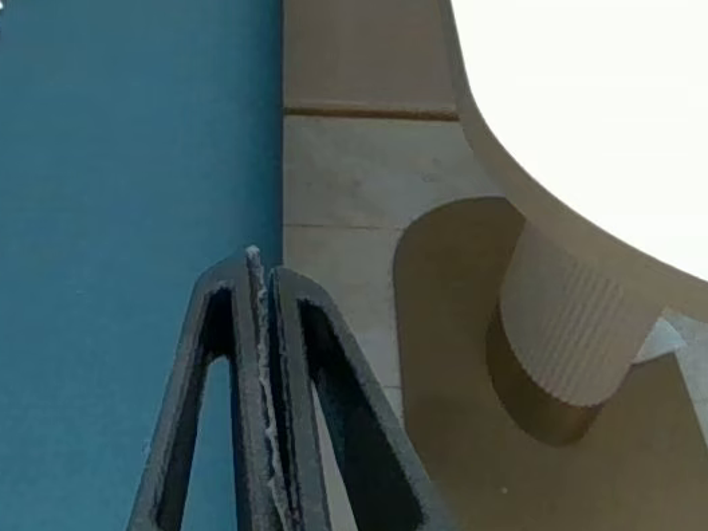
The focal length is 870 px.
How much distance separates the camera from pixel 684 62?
0.494m

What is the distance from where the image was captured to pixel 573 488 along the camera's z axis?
3.845 feet

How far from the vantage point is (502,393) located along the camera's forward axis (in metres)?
1.257

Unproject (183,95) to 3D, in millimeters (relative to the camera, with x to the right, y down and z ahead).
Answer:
(-187, -186, 952)

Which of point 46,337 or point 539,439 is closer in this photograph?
point 46,337

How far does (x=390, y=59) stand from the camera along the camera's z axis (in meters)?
1.733

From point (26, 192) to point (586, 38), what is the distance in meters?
0.539

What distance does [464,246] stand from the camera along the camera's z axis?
1.464 meters

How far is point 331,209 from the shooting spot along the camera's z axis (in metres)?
1.557

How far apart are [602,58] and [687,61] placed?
42 millimetres

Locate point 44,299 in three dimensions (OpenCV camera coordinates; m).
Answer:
(-0.263, 0.028, 0.719)

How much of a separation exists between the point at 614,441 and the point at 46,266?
81.4cm

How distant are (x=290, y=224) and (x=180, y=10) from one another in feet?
1.668

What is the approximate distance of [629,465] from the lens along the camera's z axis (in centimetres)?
120.9

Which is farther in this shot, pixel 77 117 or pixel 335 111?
pixel 335 111

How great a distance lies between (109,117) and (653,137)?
62.4 cm

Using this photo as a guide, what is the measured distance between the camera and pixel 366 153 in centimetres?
167.9

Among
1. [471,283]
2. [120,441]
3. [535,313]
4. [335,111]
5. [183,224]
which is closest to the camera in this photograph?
[120,441]

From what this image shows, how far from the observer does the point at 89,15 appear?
1.058 metres

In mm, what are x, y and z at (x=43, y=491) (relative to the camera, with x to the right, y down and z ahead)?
(-220, 161, 591)

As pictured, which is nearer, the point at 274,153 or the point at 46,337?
the point at 46,337

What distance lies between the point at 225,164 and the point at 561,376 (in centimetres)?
52.2

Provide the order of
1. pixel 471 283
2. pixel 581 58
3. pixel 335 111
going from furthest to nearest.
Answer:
pixel 335 111 → pixel 471 283 → pixel 581 58
